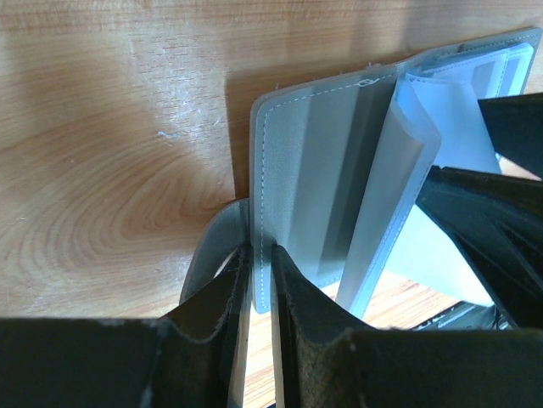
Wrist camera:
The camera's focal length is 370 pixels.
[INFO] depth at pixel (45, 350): 3 centimetres
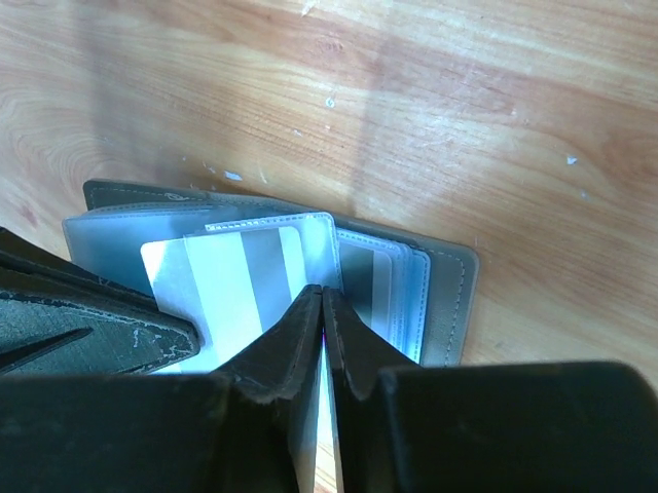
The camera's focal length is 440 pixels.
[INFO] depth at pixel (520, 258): 12 centimetres
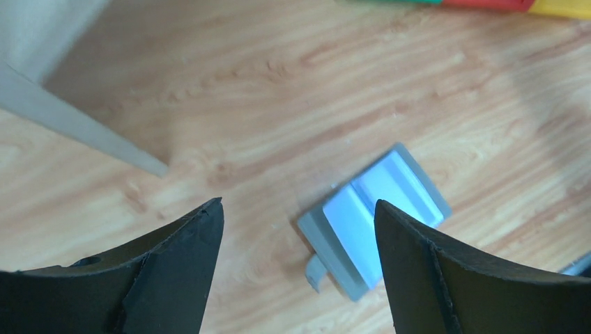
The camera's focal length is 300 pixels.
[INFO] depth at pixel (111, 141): 19 centimetres
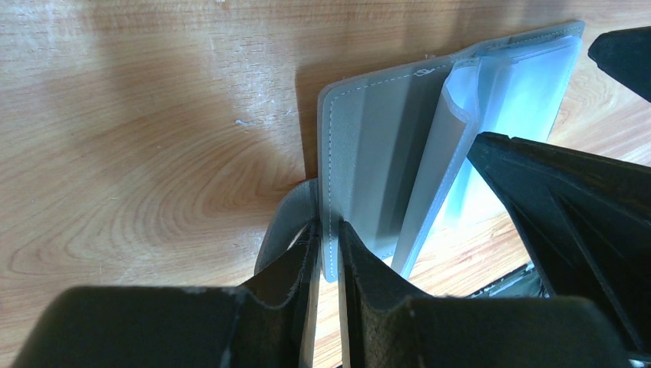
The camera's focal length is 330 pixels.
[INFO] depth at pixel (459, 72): 13 centimetres
